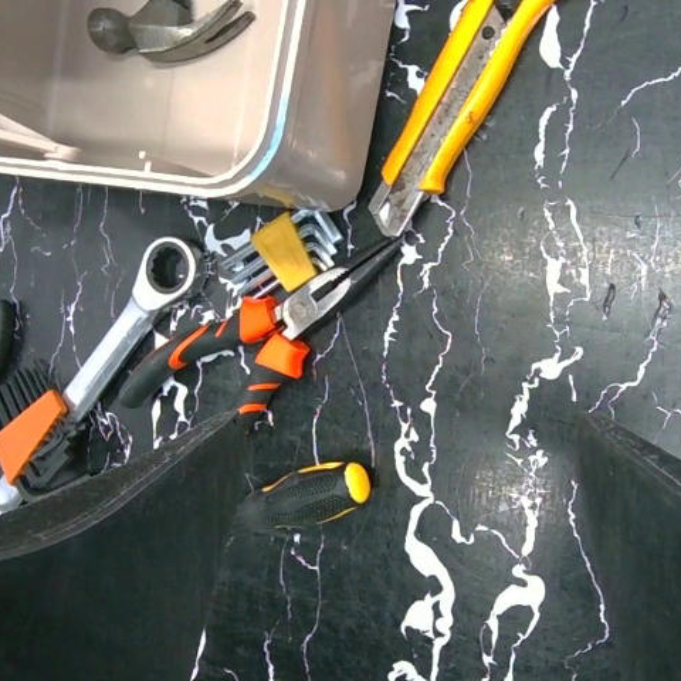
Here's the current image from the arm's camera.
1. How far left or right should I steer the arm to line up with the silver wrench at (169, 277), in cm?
11.7 to the left
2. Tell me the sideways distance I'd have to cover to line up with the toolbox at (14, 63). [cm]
18.9 to the left
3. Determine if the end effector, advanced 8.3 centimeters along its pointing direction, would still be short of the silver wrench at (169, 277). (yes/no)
yes
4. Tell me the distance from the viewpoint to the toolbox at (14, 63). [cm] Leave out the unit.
30.4
